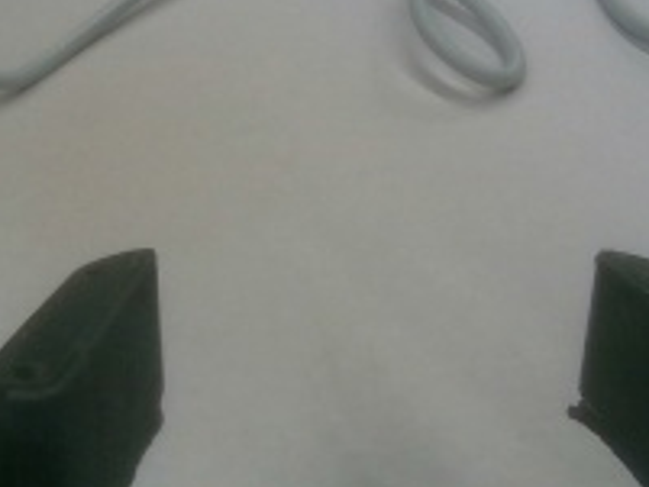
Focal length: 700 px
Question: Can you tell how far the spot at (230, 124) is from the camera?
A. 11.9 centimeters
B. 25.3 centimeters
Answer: B. 25.3 centimeters

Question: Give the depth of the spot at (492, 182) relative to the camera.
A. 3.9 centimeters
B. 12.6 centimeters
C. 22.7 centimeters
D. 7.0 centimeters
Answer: C. 22.7 centimeters

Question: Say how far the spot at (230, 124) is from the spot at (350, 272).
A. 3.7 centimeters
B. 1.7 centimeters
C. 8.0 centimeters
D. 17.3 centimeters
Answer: C. 8.0 centimeters

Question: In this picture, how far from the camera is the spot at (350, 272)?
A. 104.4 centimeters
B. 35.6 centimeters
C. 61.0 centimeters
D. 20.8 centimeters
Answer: D. 20.8 centimeters

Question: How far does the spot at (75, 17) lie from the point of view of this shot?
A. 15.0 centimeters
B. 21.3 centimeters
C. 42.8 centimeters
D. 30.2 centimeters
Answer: D. 30.2 centimeters

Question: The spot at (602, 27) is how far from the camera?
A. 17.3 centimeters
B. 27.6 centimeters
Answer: B. 27.6 centimeters

